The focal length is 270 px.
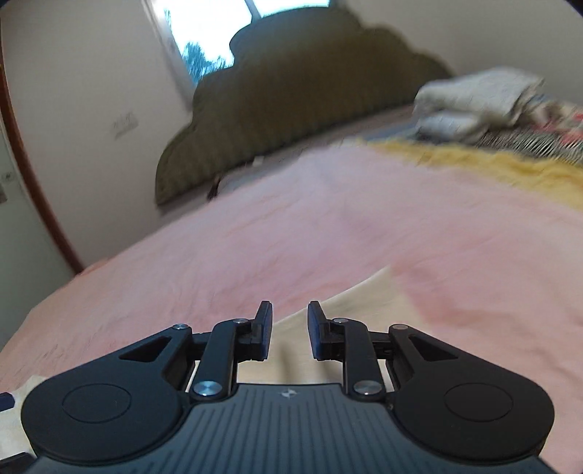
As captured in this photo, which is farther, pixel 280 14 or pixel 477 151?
pixel 280 14

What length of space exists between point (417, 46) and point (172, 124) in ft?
5.772

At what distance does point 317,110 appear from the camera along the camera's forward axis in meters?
1.456

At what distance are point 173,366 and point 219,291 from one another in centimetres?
32.1

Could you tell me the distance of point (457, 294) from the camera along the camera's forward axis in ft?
0.710

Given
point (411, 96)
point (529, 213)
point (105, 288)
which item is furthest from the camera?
point (411, 96)

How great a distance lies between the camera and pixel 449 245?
10.78 inches

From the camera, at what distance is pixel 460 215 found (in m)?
0.311

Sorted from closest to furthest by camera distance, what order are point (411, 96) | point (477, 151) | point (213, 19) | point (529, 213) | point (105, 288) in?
point (529, 213) → point (477, 151) → point (105, 288) → point (213, 19) → point (411, 96)

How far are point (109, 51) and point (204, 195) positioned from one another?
1.198 metres

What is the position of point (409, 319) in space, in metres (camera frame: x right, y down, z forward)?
(0.098, 0.060, 0.215)

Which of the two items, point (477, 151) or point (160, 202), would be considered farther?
point (160, 202)

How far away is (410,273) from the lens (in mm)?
267

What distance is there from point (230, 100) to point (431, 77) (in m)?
1.398

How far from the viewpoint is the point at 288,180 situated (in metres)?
0.674

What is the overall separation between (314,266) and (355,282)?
6.9 centimetres

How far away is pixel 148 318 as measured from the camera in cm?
38.9

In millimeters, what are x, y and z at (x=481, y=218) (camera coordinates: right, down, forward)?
(237, -39, 287)

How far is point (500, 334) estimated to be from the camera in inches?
6.36

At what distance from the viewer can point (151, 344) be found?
0.239 ft

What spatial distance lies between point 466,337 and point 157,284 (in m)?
0.496

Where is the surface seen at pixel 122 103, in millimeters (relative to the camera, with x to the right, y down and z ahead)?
(-1032, -872, 1233)

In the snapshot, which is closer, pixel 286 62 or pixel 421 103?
pixel 421 103
